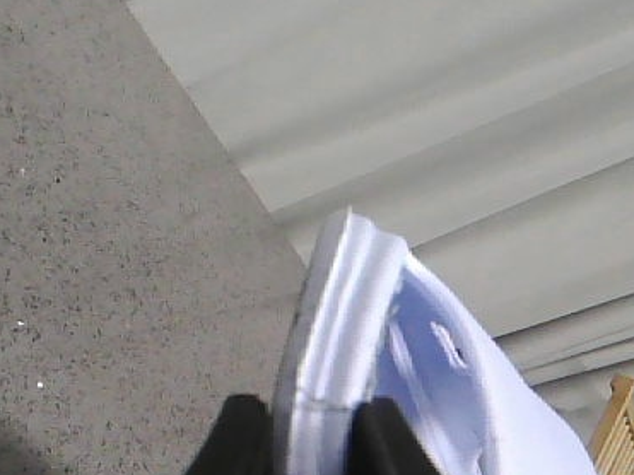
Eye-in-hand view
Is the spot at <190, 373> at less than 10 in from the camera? no
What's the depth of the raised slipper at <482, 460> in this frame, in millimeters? 145 mm
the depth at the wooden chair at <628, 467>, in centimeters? 123.2 cm
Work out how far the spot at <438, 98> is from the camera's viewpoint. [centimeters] 72.2 cm
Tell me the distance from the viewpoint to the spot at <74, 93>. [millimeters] 490 mm
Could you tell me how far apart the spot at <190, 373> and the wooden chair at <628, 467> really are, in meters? 0.922 m
